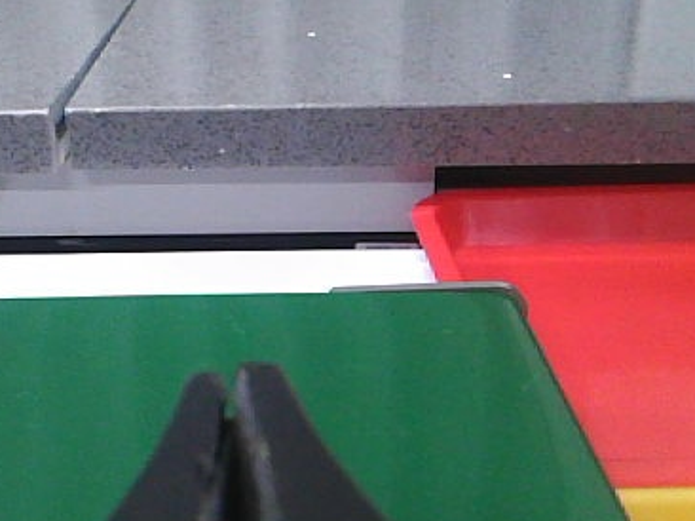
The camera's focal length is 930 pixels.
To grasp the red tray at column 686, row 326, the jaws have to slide right.
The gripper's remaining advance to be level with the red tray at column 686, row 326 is 12.0 in.
